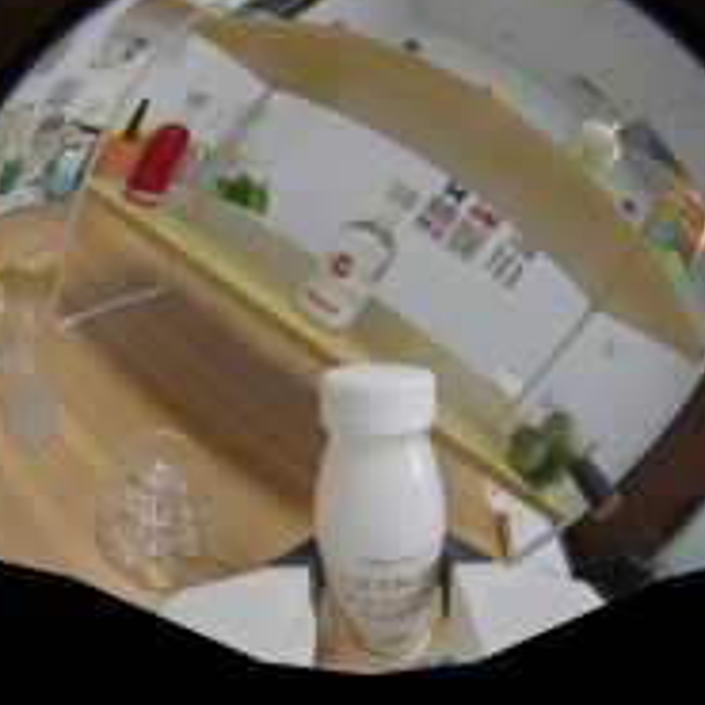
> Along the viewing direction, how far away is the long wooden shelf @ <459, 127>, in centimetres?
17.6 centimetres
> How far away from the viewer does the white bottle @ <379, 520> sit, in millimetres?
85 millimetres
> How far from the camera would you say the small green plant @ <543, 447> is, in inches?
7.2 inches
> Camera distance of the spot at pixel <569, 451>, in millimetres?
172 millimetres
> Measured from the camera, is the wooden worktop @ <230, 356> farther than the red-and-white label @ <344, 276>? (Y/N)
Y
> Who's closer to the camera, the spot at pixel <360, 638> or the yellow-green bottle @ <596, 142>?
The spot at pixel <360, 638>
